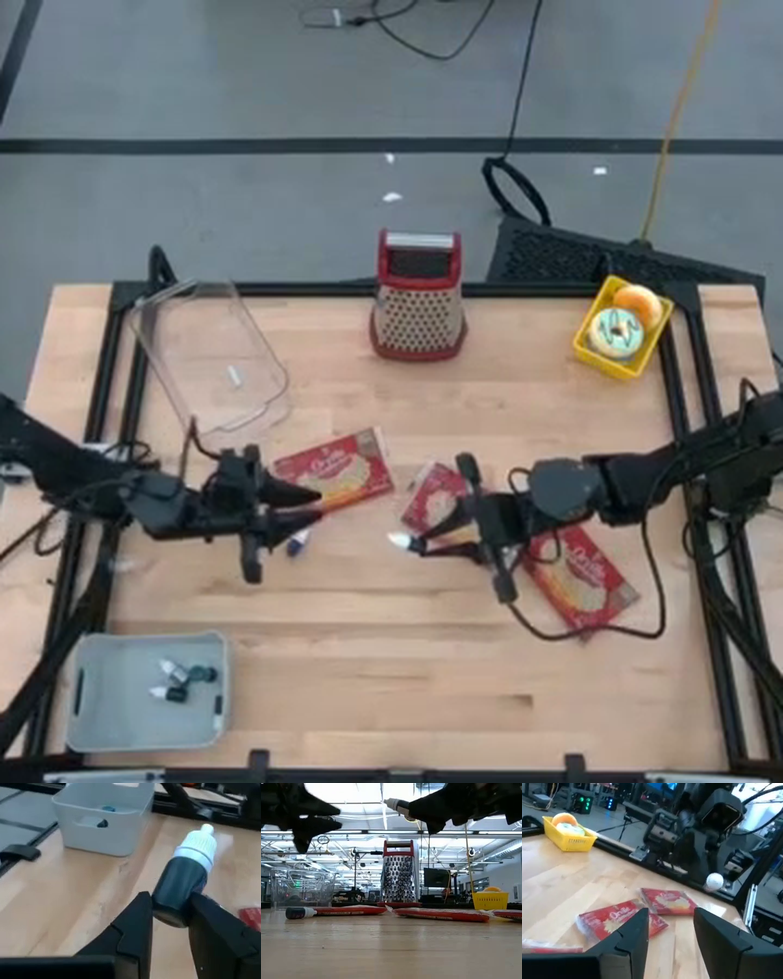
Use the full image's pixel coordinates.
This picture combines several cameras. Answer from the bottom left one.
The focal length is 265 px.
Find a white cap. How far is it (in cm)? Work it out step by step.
Position in the image: (197, 848)
Opposite edges: (185, 838), (215, 851)
Apparent span = sqrt((215 - 185)^2 + (851 - 838)^2) = 33 px
Actual span: about 1.5 cm
Distance from the camera = focal length * actual span / apparent span = 265 * 1.5 / 33 = 12.0 cm
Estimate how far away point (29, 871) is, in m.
0.386
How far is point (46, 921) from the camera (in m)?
0.313
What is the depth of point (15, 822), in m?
2.265
